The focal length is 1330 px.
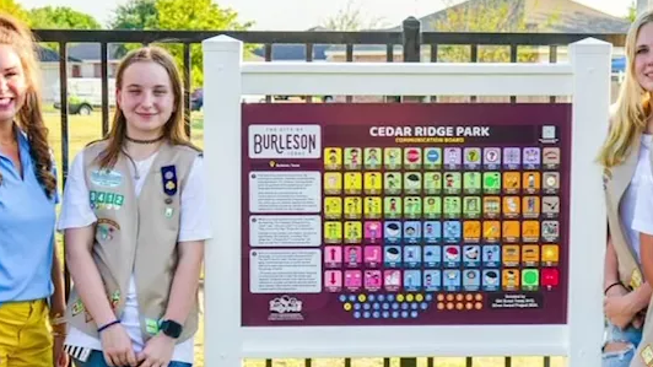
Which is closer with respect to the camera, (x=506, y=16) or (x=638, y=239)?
(x=638, y=239)

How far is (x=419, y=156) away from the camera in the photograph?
418 centimetres

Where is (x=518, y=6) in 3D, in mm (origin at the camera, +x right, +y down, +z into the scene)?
(3743, -3434, 26002)

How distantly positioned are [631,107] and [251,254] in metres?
1.26

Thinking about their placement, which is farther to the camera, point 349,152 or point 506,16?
point 506,16

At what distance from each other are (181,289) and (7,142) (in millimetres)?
639

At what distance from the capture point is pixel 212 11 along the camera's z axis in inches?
1255

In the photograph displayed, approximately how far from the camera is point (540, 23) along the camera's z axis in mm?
32317

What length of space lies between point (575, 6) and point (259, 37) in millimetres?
35642

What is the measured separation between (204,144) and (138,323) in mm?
578

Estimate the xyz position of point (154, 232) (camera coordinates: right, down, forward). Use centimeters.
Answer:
(-50, 14, 389)

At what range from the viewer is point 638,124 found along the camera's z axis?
3.72 meters

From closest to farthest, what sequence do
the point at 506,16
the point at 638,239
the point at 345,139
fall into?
the point at 638,239, the point at 345,139, the point at 506,16

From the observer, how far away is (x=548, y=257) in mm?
4240

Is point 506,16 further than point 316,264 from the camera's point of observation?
Yes

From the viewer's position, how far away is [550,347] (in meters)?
4.21

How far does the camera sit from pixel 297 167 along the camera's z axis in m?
4.15

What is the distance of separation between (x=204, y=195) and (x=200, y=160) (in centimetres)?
11

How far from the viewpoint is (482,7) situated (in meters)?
24.3

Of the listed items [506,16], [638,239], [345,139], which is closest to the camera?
[638,239]

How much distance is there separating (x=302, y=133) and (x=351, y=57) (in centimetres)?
37

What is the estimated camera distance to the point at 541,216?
423cm

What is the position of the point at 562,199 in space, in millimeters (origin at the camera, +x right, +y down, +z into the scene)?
(753, 50, 4217)
